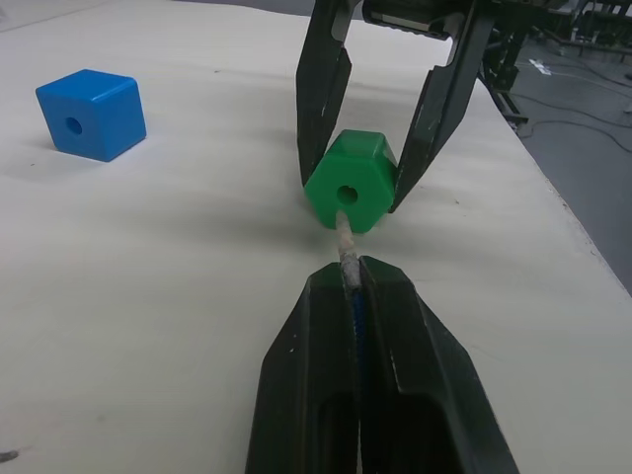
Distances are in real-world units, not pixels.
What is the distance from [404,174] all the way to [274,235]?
0.051 meters

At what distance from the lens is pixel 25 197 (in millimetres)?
151

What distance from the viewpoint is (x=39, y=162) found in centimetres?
17.0

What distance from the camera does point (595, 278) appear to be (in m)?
0.137

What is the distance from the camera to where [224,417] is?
0.089m

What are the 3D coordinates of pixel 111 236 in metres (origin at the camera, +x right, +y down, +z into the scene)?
(-0.071, 0.000, 0.135)

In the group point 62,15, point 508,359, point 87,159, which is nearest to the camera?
point 508,359

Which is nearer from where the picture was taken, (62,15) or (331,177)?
(331,177)

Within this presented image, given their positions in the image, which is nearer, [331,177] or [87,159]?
[331,177]

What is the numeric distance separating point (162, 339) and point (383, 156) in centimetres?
9.0

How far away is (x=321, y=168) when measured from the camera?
0.132m

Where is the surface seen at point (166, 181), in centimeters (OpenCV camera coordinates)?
(-6.3, -2.3, 16.5)

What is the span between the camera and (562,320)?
12.1cm

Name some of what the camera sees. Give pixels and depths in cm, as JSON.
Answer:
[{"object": "green block", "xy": [350, 184], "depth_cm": 13.2}]

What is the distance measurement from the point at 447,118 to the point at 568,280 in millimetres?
71

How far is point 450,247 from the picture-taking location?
144mm

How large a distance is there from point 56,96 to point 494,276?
183 millimetres

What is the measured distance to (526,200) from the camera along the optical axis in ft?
0.580
